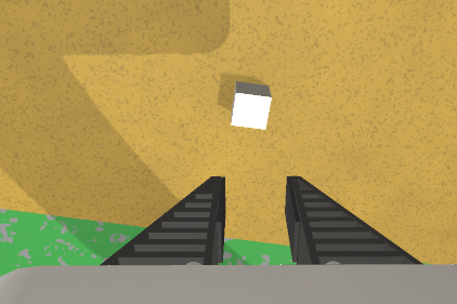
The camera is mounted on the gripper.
> Along the gripper's pointing direction, how far is the fingertip plane from the cube @ <250, 105>?
That'd be 0.099 m.
> Along the gripper's pointing direction, how far is the fingertip plane from point <20, 31>?
That'd be 0.120 m.
> How much lateral travel brings the tool tip in line with point <20, 31>?
Approximately 0.148 m to the left.
> Looking through the gripper camera, what's the vertical distance between the gripper's aim line and point <20, 31>?
About 0.039 m up.
